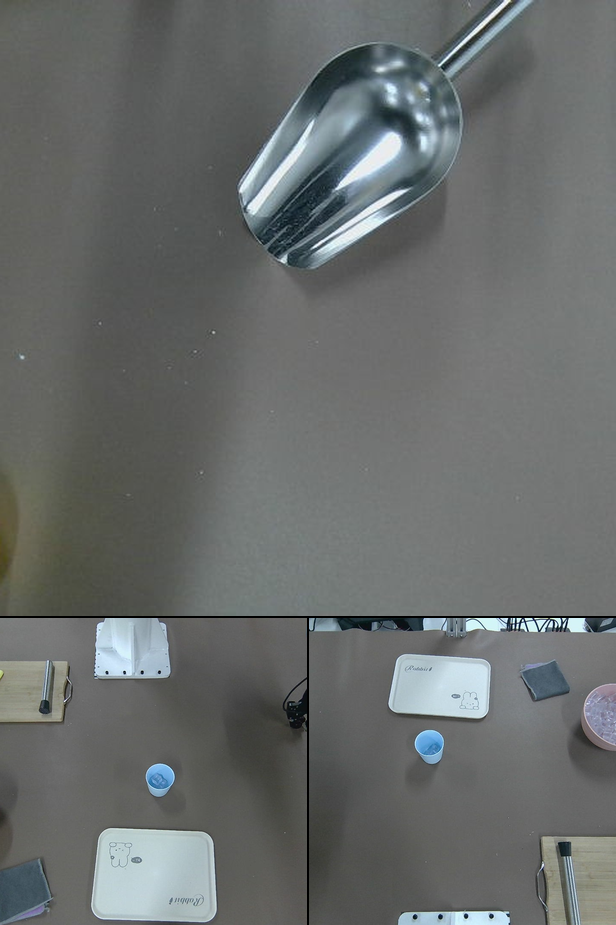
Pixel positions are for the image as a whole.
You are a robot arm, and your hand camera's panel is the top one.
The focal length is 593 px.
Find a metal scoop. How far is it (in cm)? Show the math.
Pixel: (347, 160)
Opposite edges: (322, 69), (450, 165)
Apparent size = √((450 − 322)² + (165 − 69)²) = 160 px
Actual size ≈ 9.3 cm
Depth = focal length × actual size ÷ apparent size = 593 × 9.3 ÷ 160 = 34.5 cm
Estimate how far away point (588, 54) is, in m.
0.395
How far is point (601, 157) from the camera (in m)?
0.391
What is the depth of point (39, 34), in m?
0.379
